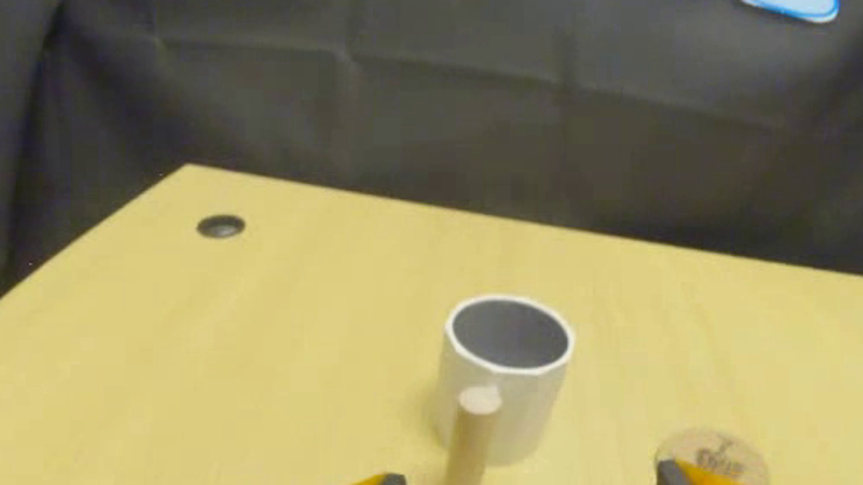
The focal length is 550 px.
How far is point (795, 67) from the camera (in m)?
0.71
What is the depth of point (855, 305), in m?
0.65
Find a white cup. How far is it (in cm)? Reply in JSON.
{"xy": [506, 339], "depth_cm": 40.1}
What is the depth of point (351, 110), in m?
0.78
